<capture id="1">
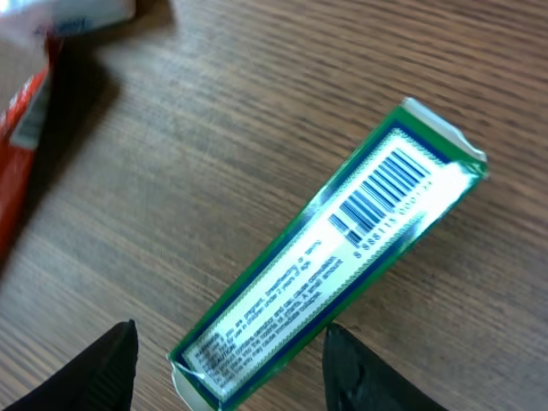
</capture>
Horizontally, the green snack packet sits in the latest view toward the right.
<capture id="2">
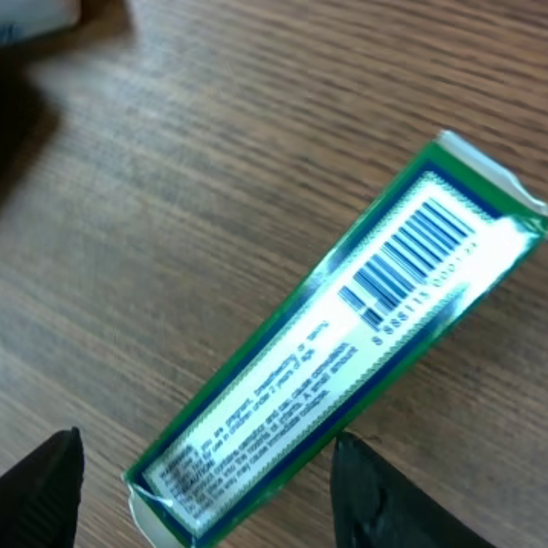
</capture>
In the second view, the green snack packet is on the right.
